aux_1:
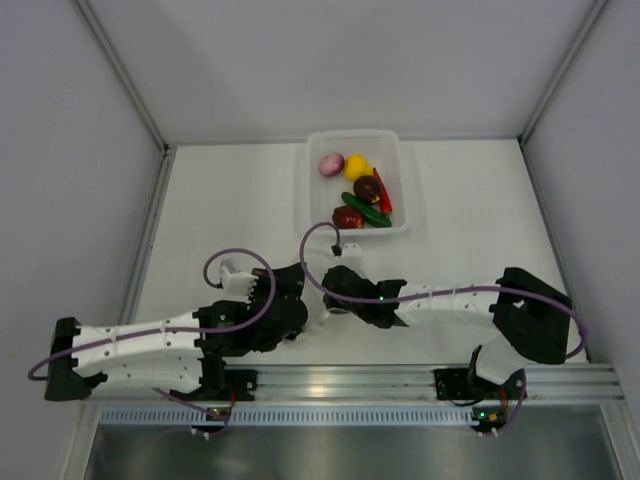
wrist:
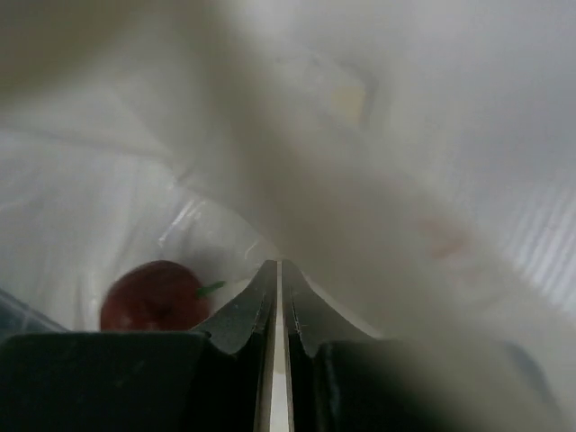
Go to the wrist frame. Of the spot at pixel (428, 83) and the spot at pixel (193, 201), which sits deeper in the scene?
The spot at pixel (193, 201).
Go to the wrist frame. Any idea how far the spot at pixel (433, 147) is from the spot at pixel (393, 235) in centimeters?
4.7 cm.
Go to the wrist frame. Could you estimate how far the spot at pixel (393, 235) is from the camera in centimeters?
18.0 cm.
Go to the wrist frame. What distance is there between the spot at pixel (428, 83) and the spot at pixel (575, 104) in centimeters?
6.0 cm.
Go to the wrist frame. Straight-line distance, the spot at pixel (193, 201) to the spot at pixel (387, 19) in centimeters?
14.8 cm.
